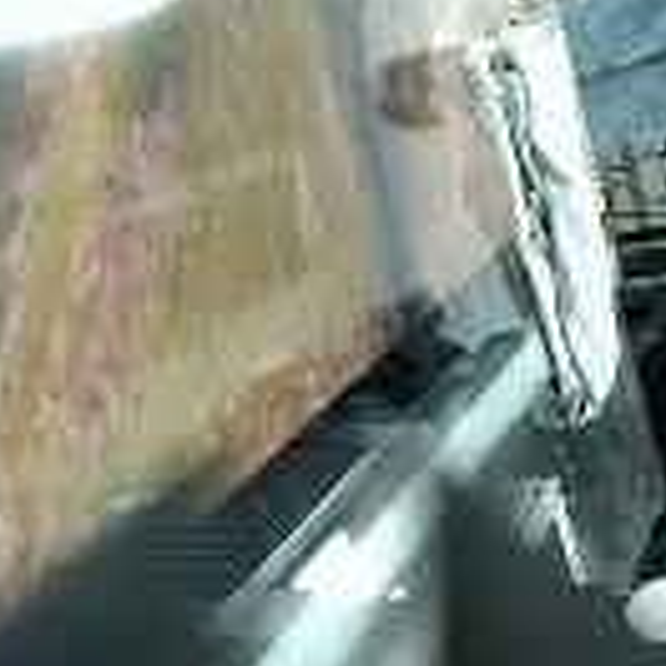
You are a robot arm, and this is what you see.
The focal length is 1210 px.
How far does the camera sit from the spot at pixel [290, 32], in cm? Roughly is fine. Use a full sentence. The distance from the camera to the spot at pixel [290, 32] is 67 cm.
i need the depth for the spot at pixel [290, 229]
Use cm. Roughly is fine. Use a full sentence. The spot at pixel [290, 229] lies at roughly 66 cm from the camera.
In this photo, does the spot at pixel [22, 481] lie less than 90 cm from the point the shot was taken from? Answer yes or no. Yes
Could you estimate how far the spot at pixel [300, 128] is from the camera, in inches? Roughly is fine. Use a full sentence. The range from the camera to the spot at pixel [300, 128] is 27 in.
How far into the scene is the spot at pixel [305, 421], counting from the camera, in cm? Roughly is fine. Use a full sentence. The spot at pixel [305, 421] is at a depth of 66 cm.
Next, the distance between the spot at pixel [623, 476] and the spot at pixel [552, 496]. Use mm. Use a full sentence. The Euclidean distance from the spot at pixel [623, 476] to the spot at pixel [552, 496] measures 255 mm.
